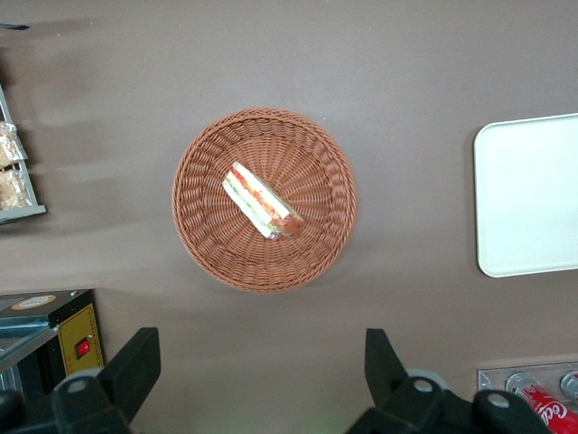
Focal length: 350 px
- distance to the surface at (41, 256) minus distance to the surface at (286, 110): 0.097 metres
- Distance (the surface at (223, 382), the surface at (453, 44)): 0.716 metres
- less depth (the surface at (311, 22) vs the surface at (244, 352)): The surface at (311, 22)
